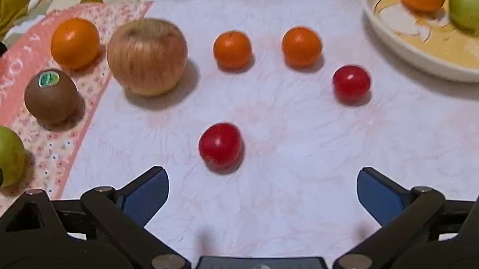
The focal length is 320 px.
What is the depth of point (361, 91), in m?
0.25
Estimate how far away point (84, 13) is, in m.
0.39
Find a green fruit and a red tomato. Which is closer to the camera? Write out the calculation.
Green fruit: pixel (468, 3), depth ≈ 29.5 cm
Red tomato: pixel (352, 82), depth ≈ 25.1 cm
Comparison: 25.1 < 29.5
Answer: red tomato
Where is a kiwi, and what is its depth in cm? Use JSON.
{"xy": [51, 95], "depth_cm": 24.0}
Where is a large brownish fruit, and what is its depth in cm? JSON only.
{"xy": [145, 51], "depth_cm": 23.6}
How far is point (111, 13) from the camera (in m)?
0.38
